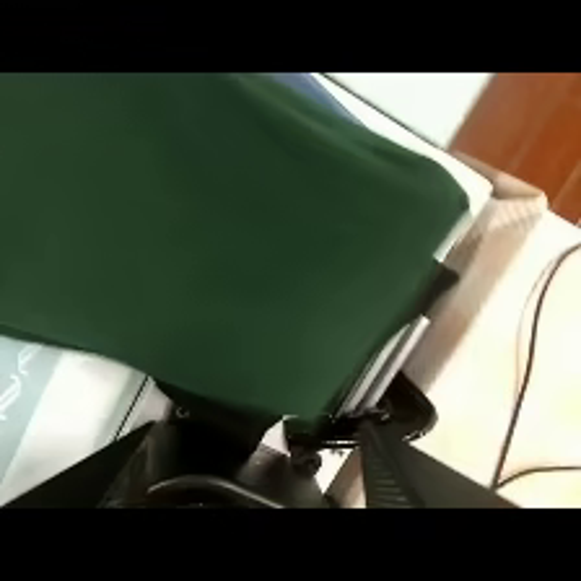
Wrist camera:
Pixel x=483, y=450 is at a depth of 52.6 cm.
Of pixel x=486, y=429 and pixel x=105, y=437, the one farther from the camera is pixel x=486, y=429.
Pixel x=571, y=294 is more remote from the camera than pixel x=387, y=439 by 31.7 cm.
